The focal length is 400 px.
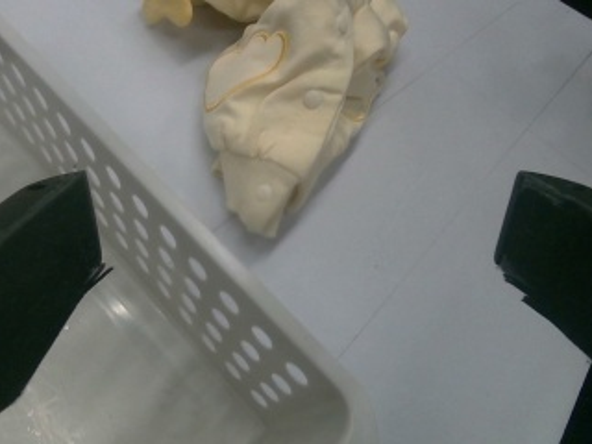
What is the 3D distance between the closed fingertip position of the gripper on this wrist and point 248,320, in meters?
0.04

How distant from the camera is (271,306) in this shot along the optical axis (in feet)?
0.38

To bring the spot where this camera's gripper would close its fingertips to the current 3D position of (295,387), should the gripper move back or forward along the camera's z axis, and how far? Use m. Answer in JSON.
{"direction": "forward", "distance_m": 0.020}

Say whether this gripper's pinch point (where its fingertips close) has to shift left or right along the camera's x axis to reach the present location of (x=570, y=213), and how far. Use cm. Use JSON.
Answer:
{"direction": "right", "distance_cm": 5.0}

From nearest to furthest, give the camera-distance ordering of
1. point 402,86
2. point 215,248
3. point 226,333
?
point 215,248, point 226,333, point 402,86

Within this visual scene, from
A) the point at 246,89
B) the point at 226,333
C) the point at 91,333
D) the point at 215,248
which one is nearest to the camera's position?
the point at 215,248

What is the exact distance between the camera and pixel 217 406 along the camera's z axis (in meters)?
0.17

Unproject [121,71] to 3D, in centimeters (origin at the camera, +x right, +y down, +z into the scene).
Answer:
(-11.5, -9.9, 25.7)

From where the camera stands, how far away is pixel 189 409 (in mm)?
170

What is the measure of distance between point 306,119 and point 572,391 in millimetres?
209

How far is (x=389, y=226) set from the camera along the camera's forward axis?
0.25 metres

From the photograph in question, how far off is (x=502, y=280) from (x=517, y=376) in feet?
0.19

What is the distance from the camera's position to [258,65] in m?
0.21

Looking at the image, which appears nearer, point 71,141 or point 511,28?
point 71,141

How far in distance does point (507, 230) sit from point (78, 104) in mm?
133

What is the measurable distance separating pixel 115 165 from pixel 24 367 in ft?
0.27

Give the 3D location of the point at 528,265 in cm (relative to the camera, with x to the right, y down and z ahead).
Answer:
(4.6, 0.9, 8.2)

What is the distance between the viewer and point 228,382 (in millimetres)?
176

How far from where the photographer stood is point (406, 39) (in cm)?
36.1

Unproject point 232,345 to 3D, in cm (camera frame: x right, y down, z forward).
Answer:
(-2.4, 4.5, 14.6)

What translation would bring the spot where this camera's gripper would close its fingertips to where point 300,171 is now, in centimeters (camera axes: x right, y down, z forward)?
(0.4, -2.1, 9.1)

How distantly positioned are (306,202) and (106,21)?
0.639 ft

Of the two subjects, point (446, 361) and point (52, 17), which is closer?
point (446, 361)

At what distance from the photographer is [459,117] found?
32.5 cm

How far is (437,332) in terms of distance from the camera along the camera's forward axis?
0.22 meters

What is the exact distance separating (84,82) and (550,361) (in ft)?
1.06
